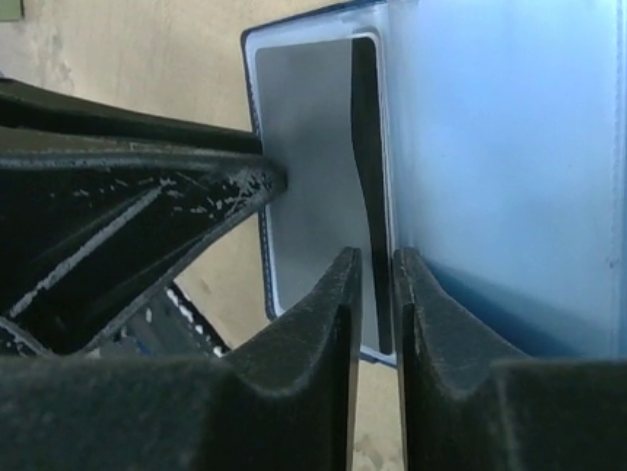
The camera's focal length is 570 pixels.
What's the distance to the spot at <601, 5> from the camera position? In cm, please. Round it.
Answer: 9
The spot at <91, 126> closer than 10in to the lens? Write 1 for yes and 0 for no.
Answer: 1
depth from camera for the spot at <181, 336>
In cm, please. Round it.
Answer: 31
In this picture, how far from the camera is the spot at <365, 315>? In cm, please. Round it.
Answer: 17
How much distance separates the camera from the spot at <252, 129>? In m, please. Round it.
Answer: 0.19
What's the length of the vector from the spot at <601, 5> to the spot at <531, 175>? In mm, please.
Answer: 33
